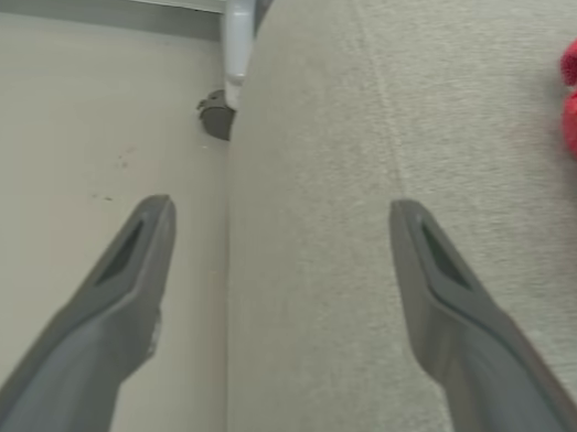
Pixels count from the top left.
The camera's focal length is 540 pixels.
the spot at pixel (126, 15) depth from viewpoint ... 0.757 meters
range to the spot at pixel (41, 168) ... 0.578 meters
d(the spot at pixel (278, 84), the spot at pixel (126, 15)) ... 0.510 meters
direct distance the spot at pixel (563, 302)–the spot at pixel (252, 362) ... 0.169 meters
the spot at pixel (574, 174) z-depth ... 0.225 meters
nearer to lens (the spot at pixel (284, 208) / the spot at pixel (563, 302)) ... the spot at pixel (563, 302)
